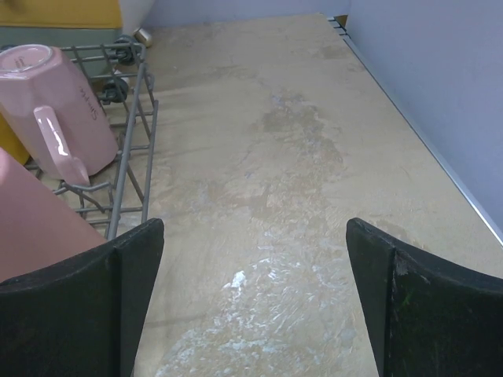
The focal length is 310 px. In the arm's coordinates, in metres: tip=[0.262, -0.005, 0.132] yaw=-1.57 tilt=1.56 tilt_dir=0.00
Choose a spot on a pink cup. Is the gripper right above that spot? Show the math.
Pink cup: pixel (55, 110)
Spot straight below the gripper: (257, 310)
Offset right in the image ≈ -0.174 m
Offset up in the image ≈ 0.140 m
Image right, in the arm's axes = (cos(yaw), sin(yaw)) = (cos(-1.57), sin(-1.57)) = (0.001, -1.000)
Image up, in the arm's axes = (-sin(yaw), cos(yaw)) = (1.000, 0.001)
Move = offset right × image right + offset up × image up = -0.174 × (0.001, -1.000) + 0.140 × (1.000, 0.001) = (0.140, 0.174) m
Goal = tip + move = (0.262, -0.005) + (0.140, 0.174) = (0.402, 0.169) m
Length of the move = √(0.140² + 0.174²) = 0.223 m
Lined up (within 0.02 m)? 0.223 ≥ 0.02, so no
